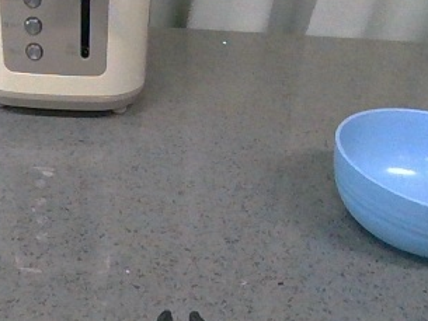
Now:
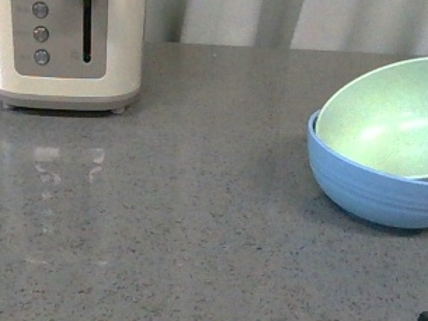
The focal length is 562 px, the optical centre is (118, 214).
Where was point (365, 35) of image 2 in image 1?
[387, 22]
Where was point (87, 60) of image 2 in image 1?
[85, 56]
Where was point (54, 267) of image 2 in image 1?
[45, 308]
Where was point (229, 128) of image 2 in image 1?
[242, 130]
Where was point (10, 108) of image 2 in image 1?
[0, 107]
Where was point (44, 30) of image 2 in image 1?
[36, 21]
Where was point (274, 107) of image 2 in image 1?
[290, 105]
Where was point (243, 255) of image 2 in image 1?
[263, 293]
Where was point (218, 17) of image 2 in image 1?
[228, 1]
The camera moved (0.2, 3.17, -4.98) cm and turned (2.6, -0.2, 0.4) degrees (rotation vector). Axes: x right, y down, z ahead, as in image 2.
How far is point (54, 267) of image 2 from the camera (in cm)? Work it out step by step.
In image 1: (45, 308)
Lens distortion: small
With the camera's turn undone = (45, 308) rotated by (-2.6, 0.2, -0.4) degrees = (47, 335)
Disparity in y = 335 - 267 = 68 px
Pixels from centre = 335 - 214 = 121 px
Depth = (focal length · move down - pixels from centre · move ahead) / disparity = (562 · 3.17 - 121 · (-4.98)) / 68 = (1781.54 - (-602.58)) / 68 = 2384.12 / 68 = 35.1 cm
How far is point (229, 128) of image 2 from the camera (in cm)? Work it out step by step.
In image 1: (242, 130)
Lens distortion: small
With the camera's turn undone = (242, 130) rotated by (-2.6, 0.2, -0.4) degrees = (243, 155)
Disparity in y = 155 - 128 = 27 px
Pixels from centre = 155 - 214 = -59 px
Depth = (focal length · move down - pixels from centre · move ahead) / disparity = (562 · 3.17 - (-59) · (-4.98)) / 27 = (1781.54 - 293.82) / 27 = 1487.72 / 27 = 55.1 cm
